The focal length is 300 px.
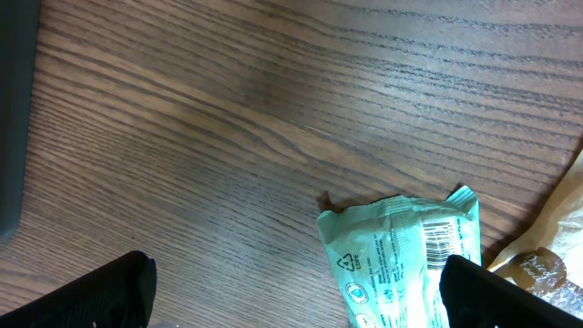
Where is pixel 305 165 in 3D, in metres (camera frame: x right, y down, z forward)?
(0.007, 0.000, 0.162)

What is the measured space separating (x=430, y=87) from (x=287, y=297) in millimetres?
148

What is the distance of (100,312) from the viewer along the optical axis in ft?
0.241

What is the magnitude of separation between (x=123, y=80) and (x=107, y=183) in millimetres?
64

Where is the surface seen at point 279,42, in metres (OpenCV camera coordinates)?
(-0.006, -0.061, 0.146)

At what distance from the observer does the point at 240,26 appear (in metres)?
0.146

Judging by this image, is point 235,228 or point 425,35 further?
point 235,228

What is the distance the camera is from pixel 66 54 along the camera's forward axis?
0.161 metres

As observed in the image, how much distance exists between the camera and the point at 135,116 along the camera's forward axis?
166mm

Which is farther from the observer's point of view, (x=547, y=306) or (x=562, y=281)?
(x=562, y=281)

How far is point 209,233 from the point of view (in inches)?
7.15

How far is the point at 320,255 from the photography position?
17.7cm

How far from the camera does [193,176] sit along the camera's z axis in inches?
6.77

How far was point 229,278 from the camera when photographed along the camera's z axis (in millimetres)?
189

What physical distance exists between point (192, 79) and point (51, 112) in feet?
0.297

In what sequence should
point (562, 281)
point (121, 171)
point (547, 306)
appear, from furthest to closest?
point (121, 171) → point (562, 281) → point (547, 306)

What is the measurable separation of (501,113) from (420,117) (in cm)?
3.8

